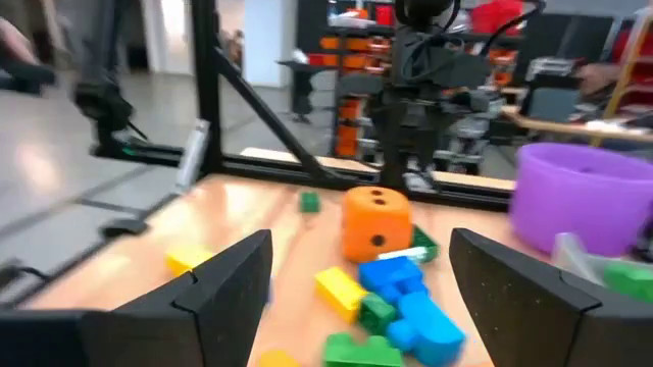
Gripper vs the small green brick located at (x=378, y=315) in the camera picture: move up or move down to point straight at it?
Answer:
down
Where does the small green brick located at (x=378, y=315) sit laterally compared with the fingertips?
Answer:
36 millimeters to the right
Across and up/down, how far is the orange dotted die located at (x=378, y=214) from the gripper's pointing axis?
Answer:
49 millimeters to the right, 117 millimeters down
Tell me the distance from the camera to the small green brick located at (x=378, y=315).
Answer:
306 millimeters
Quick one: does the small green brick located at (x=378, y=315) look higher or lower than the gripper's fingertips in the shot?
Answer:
lower
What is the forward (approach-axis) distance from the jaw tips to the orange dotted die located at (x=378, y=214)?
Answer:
263 millimeters
